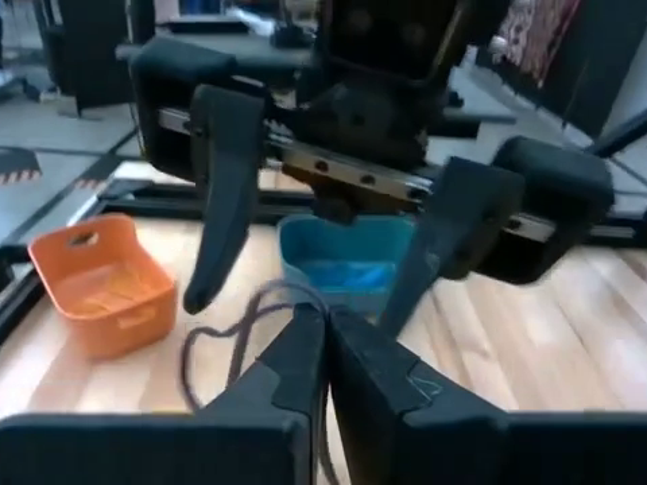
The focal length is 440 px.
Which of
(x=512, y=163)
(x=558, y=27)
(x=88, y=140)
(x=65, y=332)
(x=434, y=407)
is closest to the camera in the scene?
(x=434, y=407)

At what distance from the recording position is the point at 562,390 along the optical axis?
38.8cm

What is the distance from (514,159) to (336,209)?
7.5cm

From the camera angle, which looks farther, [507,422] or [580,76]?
[580,76]

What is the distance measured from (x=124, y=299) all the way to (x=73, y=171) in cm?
261.4

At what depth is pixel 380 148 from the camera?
177 millimetres

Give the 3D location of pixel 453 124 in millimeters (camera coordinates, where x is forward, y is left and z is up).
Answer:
(878, -252, 230)

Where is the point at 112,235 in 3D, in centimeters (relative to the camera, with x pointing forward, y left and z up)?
(44.9, 22.6, 0.8)

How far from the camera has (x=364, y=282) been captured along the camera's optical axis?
0.480 metres

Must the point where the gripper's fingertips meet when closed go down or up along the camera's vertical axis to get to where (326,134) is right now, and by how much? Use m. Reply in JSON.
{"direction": "up", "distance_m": 0.064}

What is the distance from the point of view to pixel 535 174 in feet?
0.513

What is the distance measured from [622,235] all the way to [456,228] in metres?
0.568

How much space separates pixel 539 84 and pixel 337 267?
14.616 ft

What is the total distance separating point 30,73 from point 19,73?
0.291ft

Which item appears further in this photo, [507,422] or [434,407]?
[434,407]

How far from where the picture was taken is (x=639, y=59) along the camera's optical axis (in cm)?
342.2

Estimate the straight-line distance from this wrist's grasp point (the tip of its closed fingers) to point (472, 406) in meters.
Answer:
0.052

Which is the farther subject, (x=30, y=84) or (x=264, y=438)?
(x=30, y=84)

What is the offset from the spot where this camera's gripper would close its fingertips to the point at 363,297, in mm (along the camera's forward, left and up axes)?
(315, -37, -32)

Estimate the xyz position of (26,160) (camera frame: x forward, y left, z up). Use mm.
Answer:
(2653, 1921, 529)

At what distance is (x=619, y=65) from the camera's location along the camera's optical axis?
3302mm

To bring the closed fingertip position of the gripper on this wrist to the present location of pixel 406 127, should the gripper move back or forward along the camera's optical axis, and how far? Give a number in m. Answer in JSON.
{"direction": "forward", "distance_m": 0.064}

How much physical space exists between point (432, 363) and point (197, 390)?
0.206 m

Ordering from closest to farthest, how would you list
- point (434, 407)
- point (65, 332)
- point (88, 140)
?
1. point (434, 407)
2. point (65, 332)
3. point (88, 140)

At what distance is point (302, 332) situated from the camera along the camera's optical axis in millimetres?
88

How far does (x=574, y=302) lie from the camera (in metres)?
0.496

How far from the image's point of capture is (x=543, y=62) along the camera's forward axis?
414.1 centimetres
